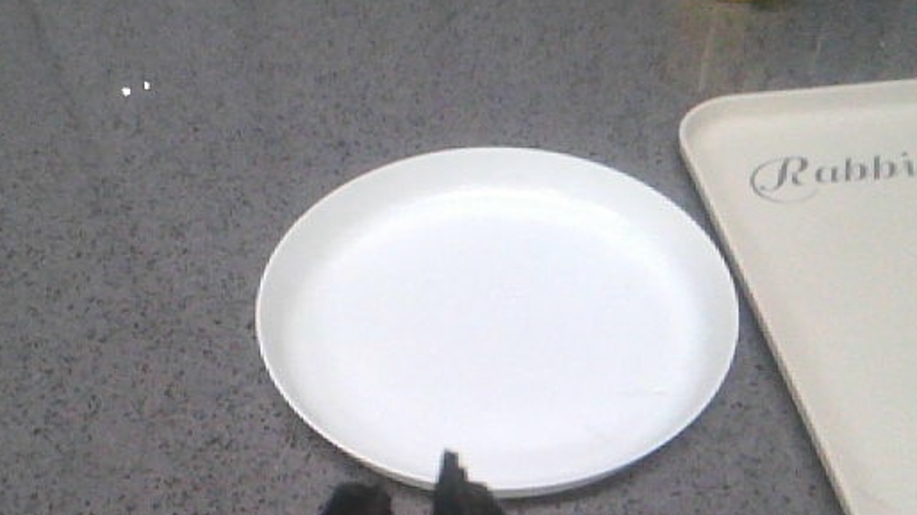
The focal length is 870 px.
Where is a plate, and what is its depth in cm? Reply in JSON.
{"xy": [516, 310], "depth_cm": 36.4}
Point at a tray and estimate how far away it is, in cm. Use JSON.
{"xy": [846, 191], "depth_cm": 39.5}
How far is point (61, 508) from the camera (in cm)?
31.4
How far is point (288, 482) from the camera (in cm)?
31.5
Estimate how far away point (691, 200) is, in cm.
40.6
